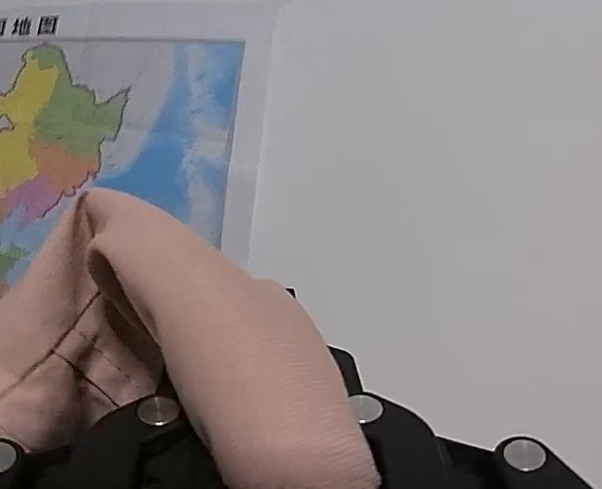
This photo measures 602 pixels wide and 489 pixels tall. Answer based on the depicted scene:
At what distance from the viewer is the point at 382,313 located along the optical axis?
59.7cm

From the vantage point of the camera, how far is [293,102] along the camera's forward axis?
1.999 feet

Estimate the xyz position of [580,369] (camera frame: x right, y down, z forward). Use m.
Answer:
(0.335, 0.158, 0.570)

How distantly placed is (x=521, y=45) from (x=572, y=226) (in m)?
0.226

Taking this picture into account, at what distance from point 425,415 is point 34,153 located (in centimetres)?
59.9

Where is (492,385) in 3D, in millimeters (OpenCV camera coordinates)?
(224, 167, 582)

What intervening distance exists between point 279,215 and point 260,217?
0.072 feet

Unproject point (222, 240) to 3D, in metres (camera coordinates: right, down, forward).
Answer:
(-0.090, -0.005, 0.617)

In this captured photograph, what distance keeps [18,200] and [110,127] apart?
6.75 inches

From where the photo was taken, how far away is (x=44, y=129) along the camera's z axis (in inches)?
25.59

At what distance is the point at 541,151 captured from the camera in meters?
0.582

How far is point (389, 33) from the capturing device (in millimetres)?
598

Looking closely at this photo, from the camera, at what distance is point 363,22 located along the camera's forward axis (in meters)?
0.601

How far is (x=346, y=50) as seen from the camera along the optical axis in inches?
23.74

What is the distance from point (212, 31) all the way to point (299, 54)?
11.6cm

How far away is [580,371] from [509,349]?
0.335 ft

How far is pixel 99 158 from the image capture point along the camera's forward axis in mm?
639

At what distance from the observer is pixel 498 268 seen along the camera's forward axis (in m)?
0.585
